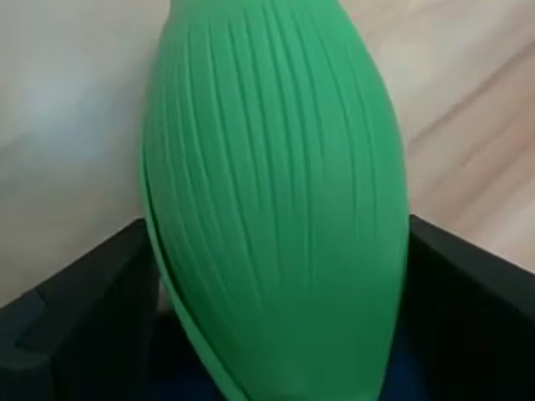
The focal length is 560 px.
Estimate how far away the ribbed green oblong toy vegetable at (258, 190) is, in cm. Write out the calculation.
True size ≈ 4.0 cm
Edge pixels: (144, 190), (404, 190)
Size in the image = 404 − 144 = 260 px
Depth = focal length × true size / size in the image = 560 × 4.0 / 260 = 8.6 cm
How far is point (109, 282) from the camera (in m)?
0.08
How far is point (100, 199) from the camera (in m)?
0.12
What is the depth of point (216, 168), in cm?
8.0
